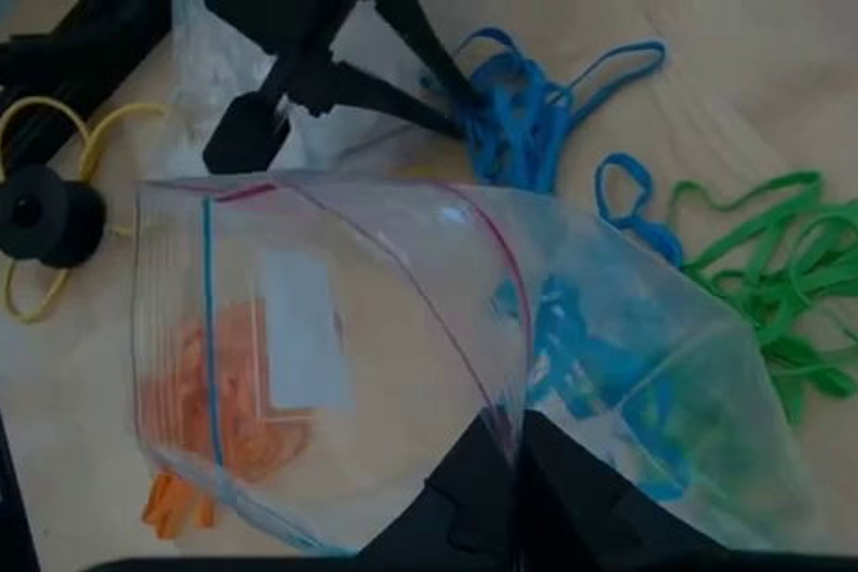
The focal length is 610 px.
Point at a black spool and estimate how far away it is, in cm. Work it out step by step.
Pixel: (47, 213)
Endpoints: (37, 258), (56, 175)
Size in pixels = √((56 - 37)² + (258 - 175)²) = 85 px
Actual size ≈ 5.9 cm
Depth = focal length · actual size / size in pixels = 610 · 5.9 / 85 = 42.3 cm
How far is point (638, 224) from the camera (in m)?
0.278
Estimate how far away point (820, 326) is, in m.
0.240
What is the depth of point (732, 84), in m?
0.276
